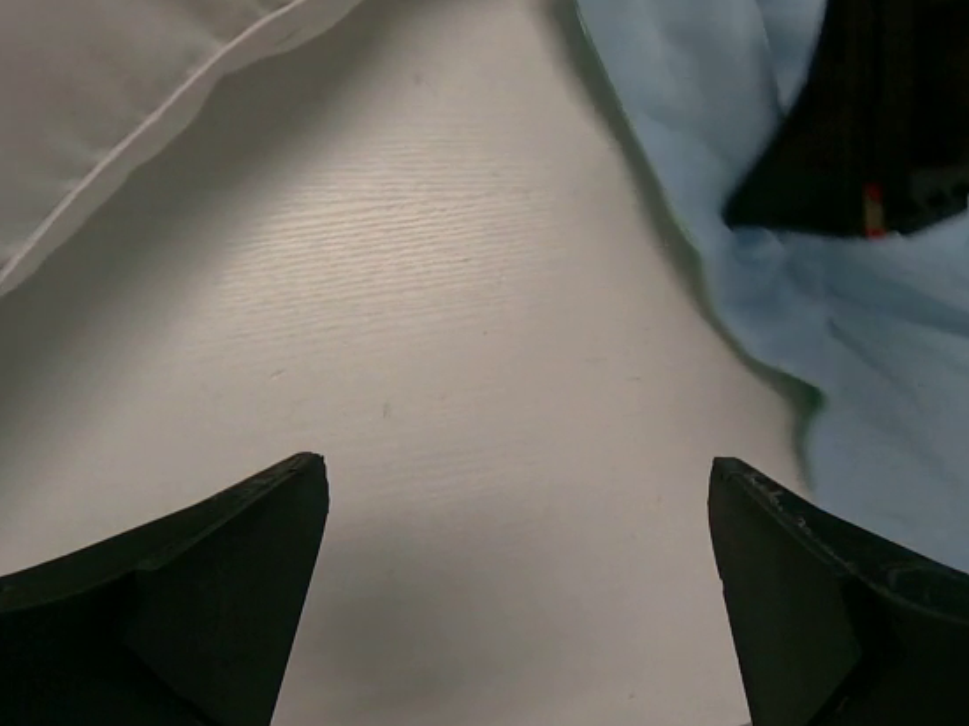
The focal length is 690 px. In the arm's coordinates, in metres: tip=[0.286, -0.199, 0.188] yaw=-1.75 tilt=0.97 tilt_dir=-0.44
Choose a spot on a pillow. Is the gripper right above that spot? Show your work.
Pillow: pixel (108, 53)
Spot straight below the gripper: (398, 443)
Gap right in the picture ≈ -0.088 m
Gap up in the picture ≈ 0.100 m
Picture right, in the arm's axes = (cos(yaw), sin(yaw)) = (cos(-1.75), sin(-1.75)) = (-0.178, -0.984)
Picture up, in the arm's axes = (-sin(yaw), cos(yaw)) = (0.984, -0.178)
Move = gap right × picture right + gap up × picture up = -0.088 × (-0.178, -0.984) + 0.100 × (0.984, -0.178) = (0.114, 0.069) m
Goal = tip + move = (0.286, -0.199) + (0.114, 0.069) = (0.400, -0.130) m
Length of the move = √(0.114² + 0.069²) = 0.133 m
Lined up (within 0.02 m)? 0.133 ≥ 0.02, so no
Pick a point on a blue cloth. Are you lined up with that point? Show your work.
Blue cloth: pixel (957, 343)
Spot straight below the gripper: (398, 443)
Gap right in the picture ≈ 0.319 m
Gap up in the picture ≈ 0.055 m
Picture right, in the arm's axes = (cos(yaw), sin(yaw)) = (cos(-1.75), sin(-1.75)) = (-0.178, -0.984)
Picture up, in the arm's axes = (-sin(yaw), cos(yaw)) = (0.984, -0.178)
Move = gap right × picture right + gap up × picture up = 0.319 × (-0.178, -0.984) + 0.055 × (0.984, -0.178) = (-0.003, -0.324) m
Goal = tip + move = (0.286, -0.199) + (-0.003, -0.324) = (0.283, -0.523) m
Length of the move = √((-0.003)² + (-0.324)²) = 0.324 m
Lined up (within 0.02 m)? 0.324 ≥ 0.02, so no
